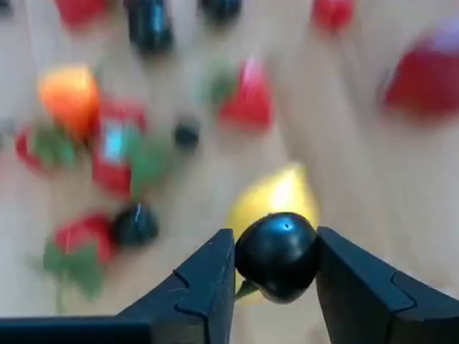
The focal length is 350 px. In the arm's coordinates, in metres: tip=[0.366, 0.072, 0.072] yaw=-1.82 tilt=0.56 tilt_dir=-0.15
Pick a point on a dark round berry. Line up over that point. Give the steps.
Dark round berry: pixel (277, 254)
Where the gripper would land: (281, 248)
Offset right in the picture: about -0.001 m
Offset up in the picture: about -0.002 m
Picture right, in the arm's axes = (cos(yaw), sin(yaw)) = (cos(-1.82), sin(-1.82)) = (-0.247, -0.969)
Picture up, in the arm's axes = (-sin(yaw), cos(yaw)) = (0.969, -0.247)
Move = offset right * picture right + offset up * picture up = -0.001 * (-0.247, -0.969) + (-0.002) * (0.969, -0.247) = (-0.002, 0.001) m
Goal = tip + move = (0.366, 0.072) + (-0.002, 0.001) = (0.364, 0.073) m
Distance to move = sqrt((-0.002)^2 + 0.001^2) = 0.002 m
Lined up before the move (within 0.02 m)? 0.002 < 0.02, so yes
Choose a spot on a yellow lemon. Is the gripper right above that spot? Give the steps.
Yellow lemon: pixel (274, 201)
Where the gripper would land: (281, 248)
Offset right in the picture: about -0.002 m
Offset up in the picture: about 0.022 m
Picture right, in the arm's axes = (cos(yaw), sin(yaw)) = (cos(-1.82), sin(-1.82)) = (-0.247, -0.969)
Picture up, in the arm's axes = (-sin(yaw), cos(yaw)) = (0.969, -0.247)
Move = offset right * picture right + offset up * picture up = -0.002 * (-0.247, -0.969) + 0.022 * (0.969, -0.247) = (0.022, -0.003) m
Goal = tip + move = (0.366, 0.072) + (0.022, -0.003) = (0.388, 0.069) m
Distance to move = sqrt(0.022^2 + (-0.003)^2) = 0.022 m
Lined up (within 0.02 m)? 0.022 >= 0.02, so no
